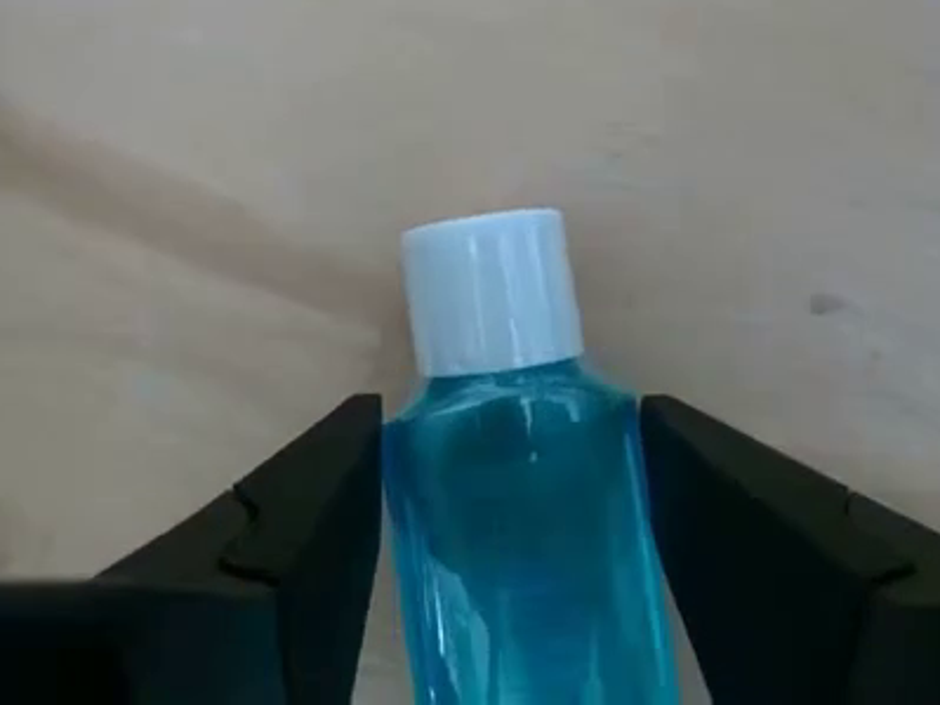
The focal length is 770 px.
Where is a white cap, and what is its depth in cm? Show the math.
Pixel: (493, 312)
Edge pixels: (407, 305), (570, 281)
Span in the image = sqrt((570 - 407)^2 + (305 - 281)^2) = 165 px
Real span: about 2.2 cm
Depth = focal length * real span / span in the image = 770 * 2.2 / 165 = 10.3 cm
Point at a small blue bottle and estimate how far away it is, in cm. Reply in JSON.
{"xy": [535, 623], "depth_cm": 9.5}
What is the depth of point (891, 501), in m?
0.11
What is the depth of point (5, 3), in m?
0.13
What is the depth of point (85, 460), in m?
0.12
